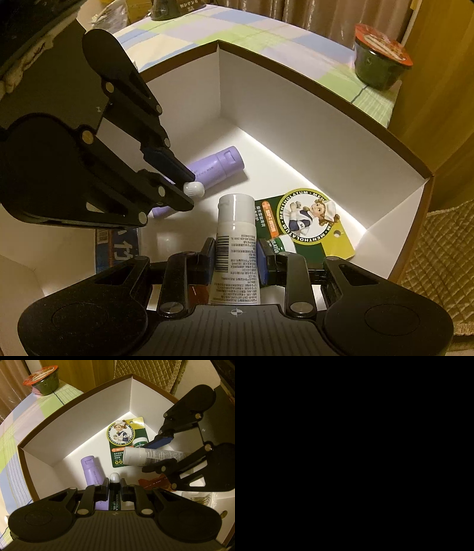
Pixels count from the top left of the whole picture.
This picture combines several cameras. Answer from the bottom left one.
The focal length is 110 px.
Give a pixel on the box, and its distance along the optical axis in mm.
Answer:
(88, 421), 203 mm

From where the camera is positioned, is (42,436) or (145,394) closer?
(42,436)

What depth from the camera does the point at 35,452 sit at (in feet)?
0.51

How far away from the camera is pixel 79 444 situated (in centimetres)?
23.7

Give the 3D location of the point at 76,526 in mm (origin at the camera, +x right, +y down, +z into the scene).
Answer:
(-19, 36, 43)

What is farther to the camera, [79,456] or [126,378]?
[79,456]

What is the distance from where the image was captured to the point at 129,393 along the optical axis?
218 mm

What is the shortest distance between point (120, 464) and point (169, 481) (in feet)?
0.39

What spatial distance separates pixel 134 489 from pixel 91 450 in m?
0.15

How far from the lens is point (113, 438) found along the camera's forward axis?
245 millimetres

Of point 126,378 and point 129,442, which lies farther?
point 129,442

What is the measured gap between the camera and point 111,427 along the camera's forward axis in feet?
0.83

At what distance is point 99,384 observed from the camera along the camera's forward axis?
2.359 ft

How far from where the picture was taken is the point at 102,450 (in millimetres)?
237

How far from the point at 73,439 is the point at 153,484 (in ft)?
0.58

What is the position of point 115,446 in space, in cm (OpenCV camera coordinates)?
(0.0, -1.6, 23.8)

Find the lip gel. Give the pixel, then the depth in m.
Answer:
(114, 477), 0.156 m

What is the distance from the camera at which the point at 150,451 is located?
0.529 feet

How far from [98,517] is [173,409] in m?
0.15
